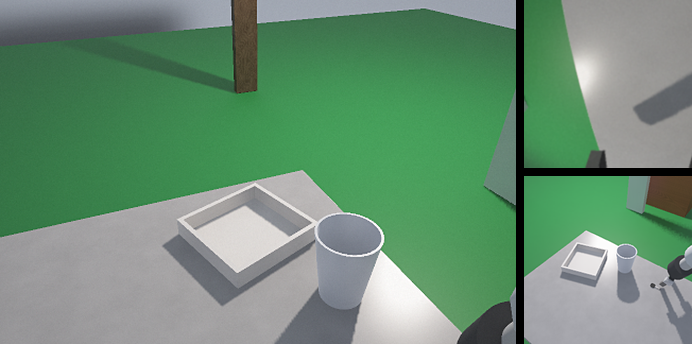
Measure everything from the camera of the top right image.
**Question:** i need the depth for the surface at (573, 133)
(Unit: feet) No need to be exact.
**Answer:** approx. 5 feet

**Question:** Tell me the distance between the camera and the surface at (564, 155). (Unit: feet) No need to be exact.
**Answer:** approx. 7 feet

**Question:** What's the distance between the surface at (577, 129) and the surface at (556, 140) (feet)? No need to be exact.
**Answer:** approx. 2 feet

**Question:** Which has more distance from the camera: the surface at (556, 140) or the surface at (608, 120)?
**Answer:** the surface at (556, 140)

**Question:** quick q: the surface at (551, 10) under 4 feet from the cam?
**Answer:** yes

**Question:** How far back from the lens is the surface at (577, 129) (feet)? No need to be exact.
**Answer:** approx. 5 feet

